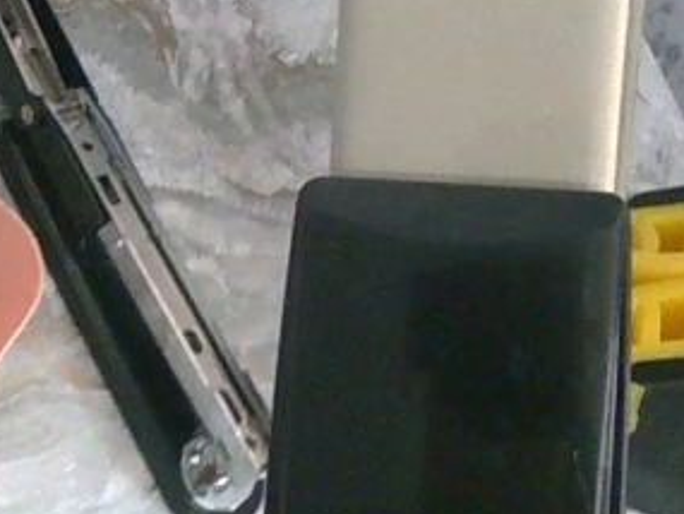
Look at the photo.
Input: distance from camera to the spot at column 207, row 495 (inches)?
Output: approx. 12.2 inches
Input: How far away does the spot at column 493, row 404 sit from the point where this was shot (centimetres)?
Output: approx. 6.5 centimetres
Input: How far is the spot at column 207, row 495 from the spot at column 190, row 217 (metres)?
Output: approx. 0.104 metres
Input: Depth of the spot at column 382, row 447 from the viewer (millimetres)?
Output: approx. 65 millimetres
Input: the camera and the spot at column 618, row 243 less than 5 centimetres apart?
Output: no
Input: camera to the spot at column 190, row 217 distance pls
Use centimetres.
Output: approx. 35.6 centimetres
